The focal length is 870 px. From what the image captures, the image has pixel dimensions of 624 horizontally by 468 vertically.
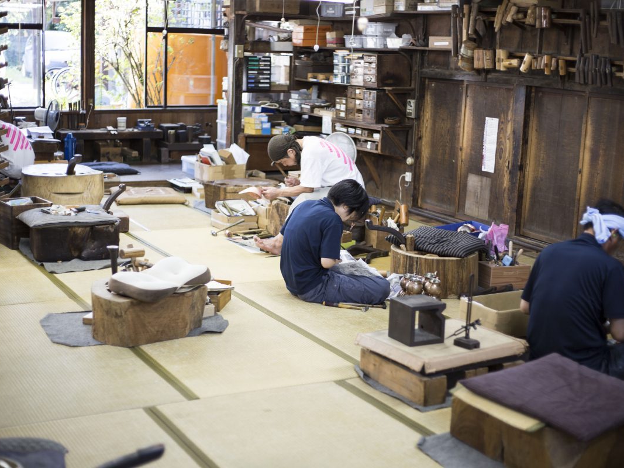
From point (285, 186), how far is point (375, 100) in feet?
5.02

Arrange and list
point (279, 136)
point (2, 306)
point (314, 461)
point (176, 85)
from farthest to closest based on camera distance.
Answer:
point (176, 85), point (279, 136), point (2, 306), point (314, 461)

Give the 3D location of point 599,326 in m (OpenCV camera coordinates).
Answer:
(1.53, 0.49, 4.64)

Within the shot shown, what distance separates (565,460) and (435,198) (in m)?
6.59

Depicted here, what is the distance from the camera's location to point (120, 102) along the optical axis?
1413 centimetres

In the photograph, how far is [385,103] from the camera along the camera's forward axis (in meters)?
10.2

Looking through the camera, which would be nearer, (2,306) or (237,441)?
(237,441)

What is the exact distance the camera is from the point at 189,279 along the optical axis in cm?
552

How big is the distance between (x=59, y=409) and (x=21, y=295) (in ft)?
7.69

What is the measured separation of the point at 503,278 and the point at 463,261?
416mm

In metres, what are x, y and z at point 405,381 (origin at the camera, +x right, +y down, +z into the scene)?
(0.50, 0.79, 4.67)

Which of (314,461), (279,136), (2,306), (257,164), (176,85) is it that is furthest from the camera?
(176,85)

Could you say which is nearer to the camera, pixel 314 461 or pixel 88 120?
pixel 314 461

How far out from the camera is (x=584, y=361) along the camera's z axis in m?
4.64

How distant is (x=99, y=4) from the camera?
44.8 ft

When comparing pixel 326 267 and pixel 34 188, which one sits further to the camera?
pixel 34 188

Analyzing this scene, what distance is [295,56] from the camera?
11.9 meters

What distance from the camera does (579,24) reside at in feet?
25.4

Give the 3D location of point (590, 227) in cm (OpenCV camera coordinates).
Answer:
(149, -3, 466)

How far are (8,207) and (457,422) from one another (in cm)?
537

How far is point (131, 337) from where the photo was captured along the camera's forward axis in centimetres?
543

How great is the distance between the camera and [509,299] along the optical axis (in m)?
6.01

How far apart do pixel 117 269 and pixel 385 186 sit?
583 cm
